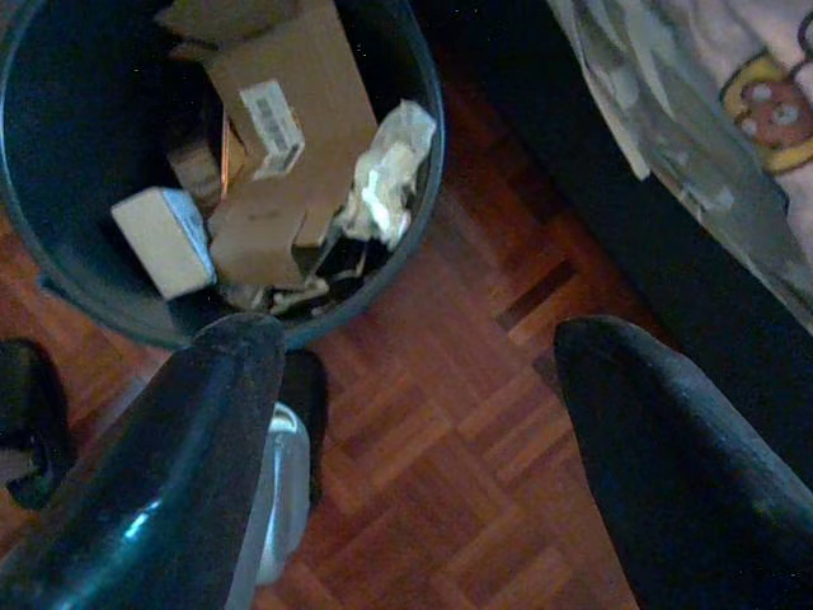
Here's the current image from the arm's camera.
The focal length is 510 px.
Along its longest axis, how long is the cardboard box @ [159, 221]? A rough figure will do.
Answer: about 0.09 m
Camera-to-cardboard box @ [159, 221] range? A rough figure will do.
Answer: about 0.40 m
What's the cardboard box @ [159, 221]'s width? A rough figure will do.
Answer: about 0.06 m
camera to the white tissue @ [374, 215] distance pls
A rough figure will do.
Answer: about 0.38 m
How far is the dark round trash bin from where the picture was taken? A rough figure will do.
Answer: about 0.38 m
